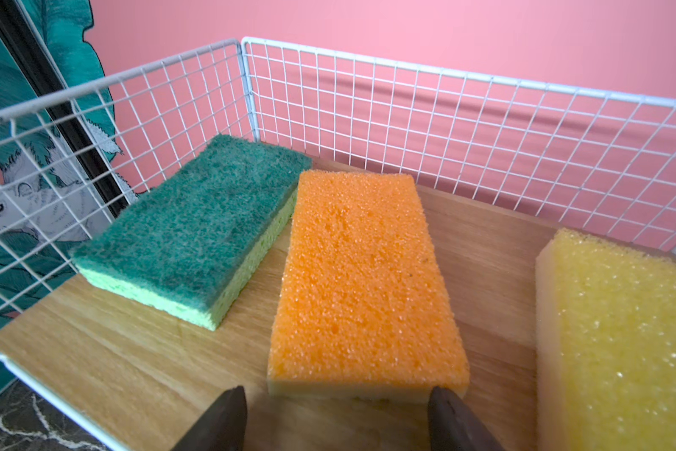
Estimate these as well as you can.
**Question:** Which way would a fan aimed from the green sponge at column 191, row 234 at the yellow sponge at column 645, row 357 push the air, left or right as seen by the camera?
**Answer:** right

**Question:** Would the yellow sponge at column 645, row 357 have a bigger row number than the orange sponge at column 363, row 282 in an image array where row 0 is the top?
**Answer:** yes

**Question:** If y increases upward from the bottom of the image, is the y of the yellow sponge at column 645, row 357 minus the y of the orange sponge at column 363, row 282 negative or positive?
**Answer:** negative

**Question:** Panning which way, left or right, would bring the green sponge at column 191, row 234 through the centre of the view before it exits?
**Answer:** left

